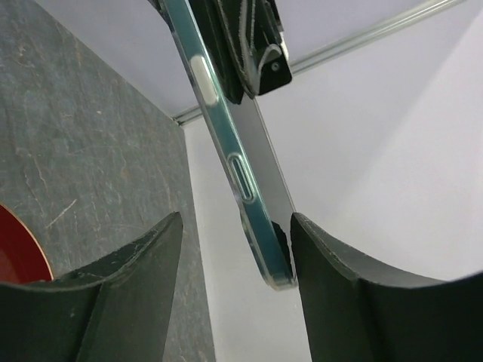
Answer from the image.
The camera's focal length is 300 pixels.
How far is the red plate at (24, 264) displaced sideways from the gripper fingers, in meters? Approximately 0.243 meters to the left.
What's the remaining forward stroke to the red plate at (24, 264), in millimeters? Approx. 65 millimeters.
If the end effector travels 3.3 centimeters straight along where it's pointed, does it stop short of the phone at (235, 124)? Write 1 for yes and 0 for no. 0
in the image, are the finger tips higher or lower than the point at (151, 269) In the image, the finger tips appear higher than the point at (151, 269).
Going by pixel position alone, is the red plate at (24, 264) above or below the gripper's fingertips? In the picture, the red plate at (24, 264) is below the gripper's fingertips.
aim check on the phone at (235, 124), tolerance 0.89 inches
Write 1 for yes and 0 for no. 0
